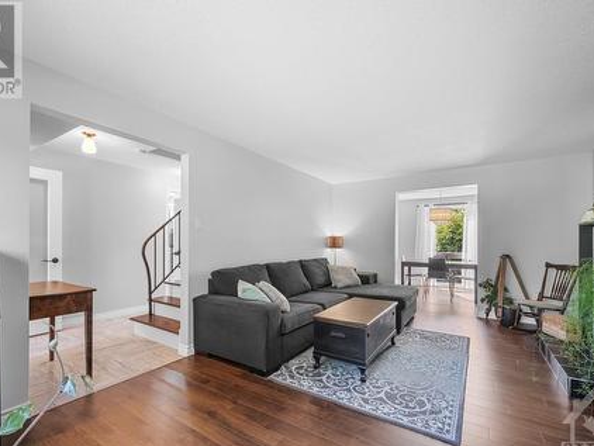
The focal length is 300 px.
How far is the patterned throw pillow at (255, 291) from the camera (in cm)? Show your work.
Edges: (236, 289), (270, 300)
Real size: about 35.5 cm
Size in pixels = sqrt((270 - 236)^2 + (300 - 289)^2) = 36 px
Depth = focal length * real size / size in pixels = 300 * 35.5 / 36 = 295.8 cm
